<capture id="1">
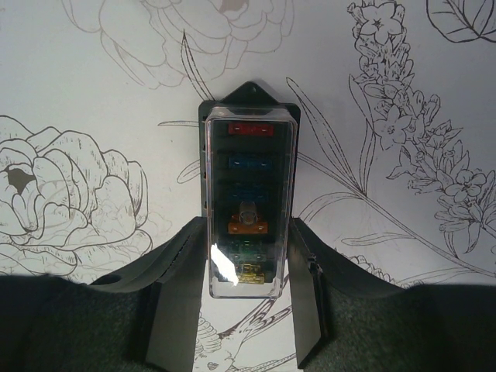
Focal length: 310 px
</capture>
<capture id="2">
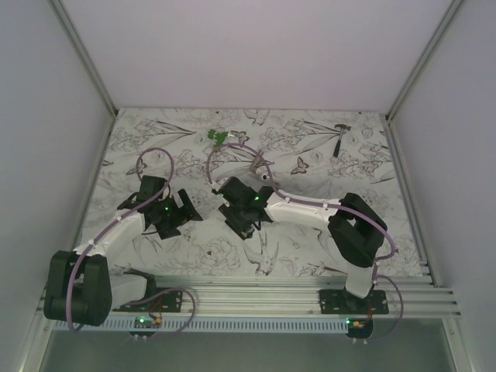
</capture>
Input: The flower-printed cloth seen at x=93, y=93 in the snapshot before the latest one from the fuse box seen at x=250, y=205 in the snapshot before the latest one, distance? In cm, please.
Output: That's roughly 10.2 centimeters.
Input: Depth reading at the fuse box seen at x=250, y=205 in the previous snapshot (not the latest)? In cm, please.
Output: About 14.2 centimeters from the camera.
